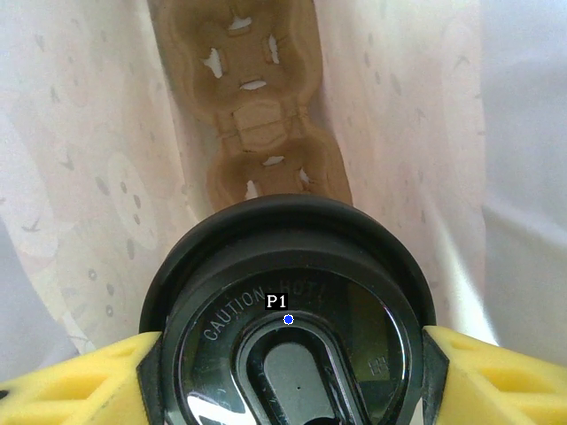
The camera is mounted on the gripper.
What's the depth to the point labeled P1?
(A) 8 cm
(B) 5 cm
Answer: (A)
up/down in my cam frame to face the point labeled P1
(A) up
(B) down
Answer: (A)
